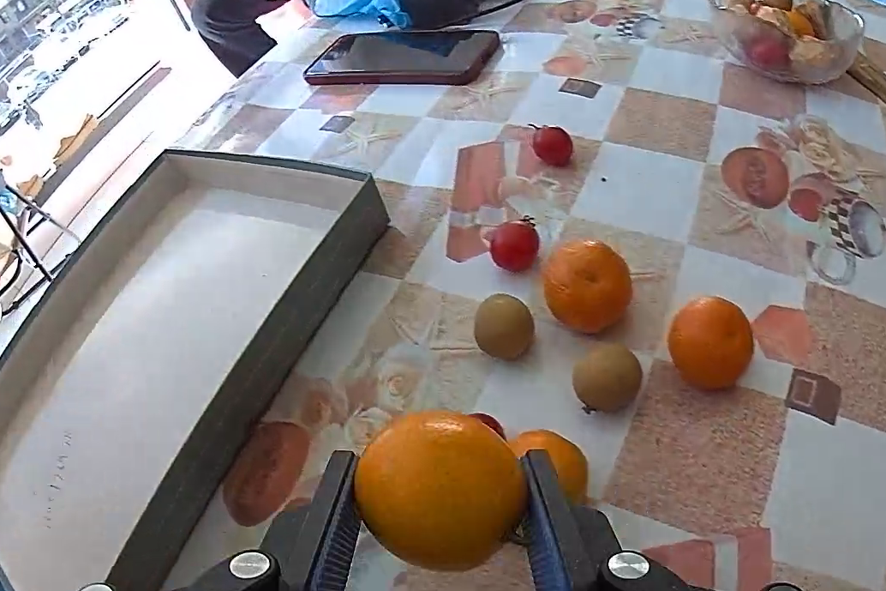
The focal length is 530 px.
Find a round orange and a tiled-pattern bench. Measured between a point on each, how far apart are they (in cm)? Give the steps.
Round orange: at (441, 487), depth ≈ 9.7 cm
Tiled-pattern bench: at (864, 429), depth ≈ 16.4 cm
Offset in the image plane ≈ 17.5 cm
Depth offset = 16.4 − 9.7 = 6.7 cm
Total distance = √(offset in the image plane² + depth offset²) = √(17.5² + 6.7²) = 18.7 cm
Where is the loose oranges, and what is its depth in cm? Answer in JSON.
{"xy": [587, 286], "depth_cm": 20.2}
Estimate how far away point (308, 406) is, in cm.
23.6
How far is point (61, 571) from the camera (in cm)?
20.8
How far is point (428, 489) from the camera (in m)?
0.097
